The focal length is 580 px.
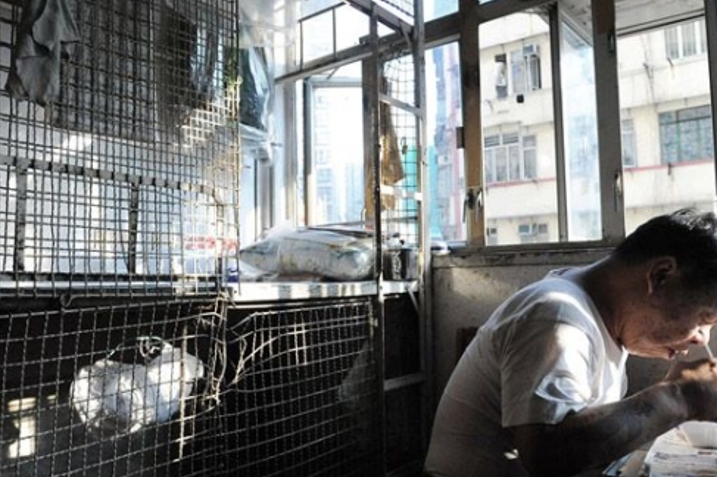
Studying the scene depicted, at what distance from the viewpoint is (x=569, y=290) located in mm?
1320

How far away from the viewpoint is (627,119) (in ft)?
8.33

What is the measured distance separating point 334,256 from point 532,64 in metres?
1.36

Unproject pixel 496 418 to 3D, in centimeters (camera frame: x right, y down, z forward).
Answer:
(31, 41, 133)

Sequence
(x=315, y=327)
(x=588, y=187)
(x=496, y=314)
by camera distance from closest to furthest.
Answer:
(x=496, y=314) → (x=315, y=327) → (x=588, y=187)

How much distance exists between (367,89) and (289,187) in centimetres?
79

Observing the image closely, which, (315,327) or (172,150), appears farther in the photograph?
(315,327)

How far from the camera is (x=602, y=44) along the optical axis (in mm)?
2491

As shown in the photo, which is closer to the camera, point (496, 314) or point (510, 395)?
point (510, 395)

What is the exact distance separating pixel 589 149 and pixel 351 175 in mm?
1344

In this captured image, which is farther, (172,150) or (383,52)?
(383,52)

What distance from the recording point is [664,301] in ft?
4.42

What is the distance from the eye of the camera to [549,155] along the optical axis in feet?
9.04

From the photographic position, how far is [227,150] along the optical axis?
1.71m

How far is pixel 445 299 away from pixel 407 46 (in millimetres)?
1186

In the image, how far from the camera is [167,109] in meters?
1.62

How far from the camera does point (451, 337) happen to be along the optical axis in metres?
2.69

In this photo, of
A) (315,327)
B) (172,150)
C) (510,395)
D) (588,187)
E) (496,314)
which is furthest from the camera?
(588,187)

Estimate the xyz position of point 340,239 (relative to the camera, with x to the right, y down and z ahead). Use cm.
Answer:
(-8, 0, 244)

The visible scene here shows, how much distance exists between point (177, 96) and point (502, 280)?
1.58m

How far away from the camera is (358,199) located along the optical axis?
3376 mm

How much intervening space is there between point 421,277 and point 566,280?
1.31m

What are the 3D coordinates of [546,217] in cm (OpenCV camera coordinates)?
(85, -10, 270)
